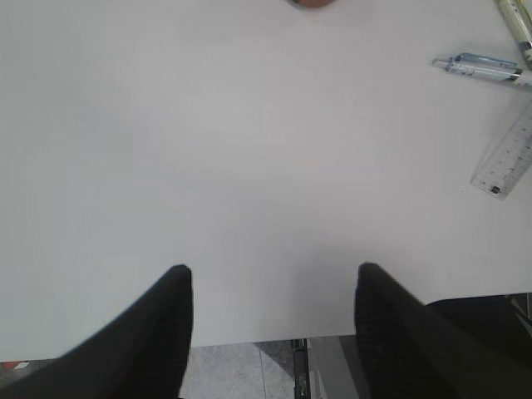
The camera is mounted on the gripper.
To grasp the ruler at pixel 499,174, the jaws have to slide right.
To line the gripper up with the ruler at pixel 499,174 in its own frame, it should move 18.5 centimetres to the right and 3.9 centimetres down.
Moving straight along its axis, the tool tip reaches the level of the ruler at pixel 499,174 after 21.4 centimetres.
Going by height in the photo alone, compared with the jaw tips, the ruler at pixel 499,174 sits higher.
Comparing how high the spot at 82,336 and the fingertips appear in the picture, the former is lower.
